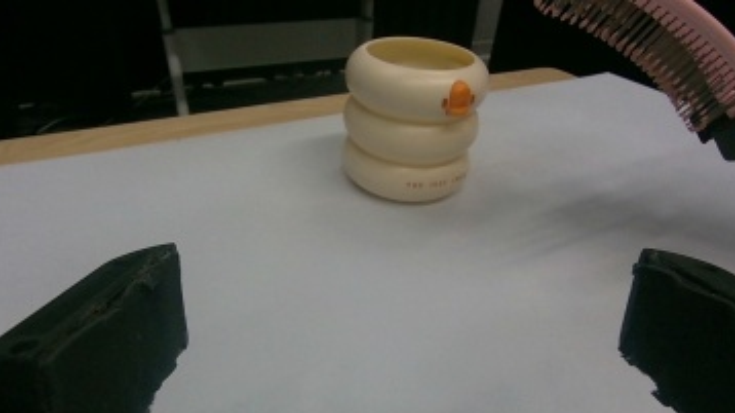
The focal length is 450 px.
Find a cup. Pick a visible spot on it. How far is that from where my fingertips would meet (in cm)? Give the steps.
Where the fingertips would meet: at (399, 276), depth ≈ 11.4 cm
Cup: at (415, 118), depth ≈ 29.5 cm
Forward = object depth - fingertip depth = 29.5 - 11.4 = 18.1 cm
Right of the fingertips ≈ 2.6 cm
Down from the fingertips ≈ -9.3 cm
Total distance = √(forward² + right² + down²) = √(18.1² + 2.6² + (-9.3)²) = 20.5 cm
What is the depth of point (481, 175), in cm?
38.3
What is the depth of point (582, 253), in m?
0.308
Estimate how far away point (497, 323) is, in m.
0.254
